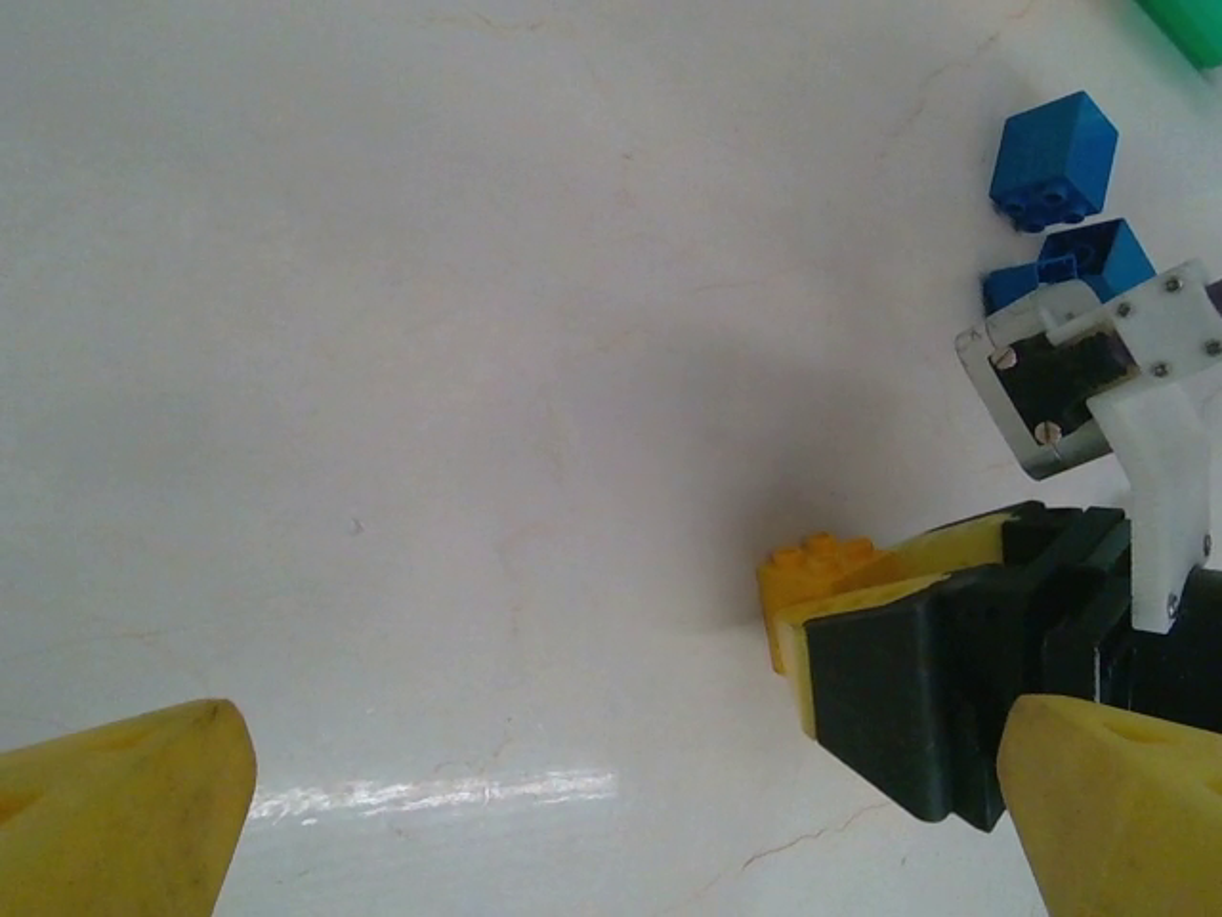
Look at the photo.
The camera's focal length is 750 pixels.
<question>Tell me if the blue lego located at 1058,148 would slide into a 2 centimeters opening without touching the sides. Answer in JSON.</question>
<answer>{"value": false}</answer>
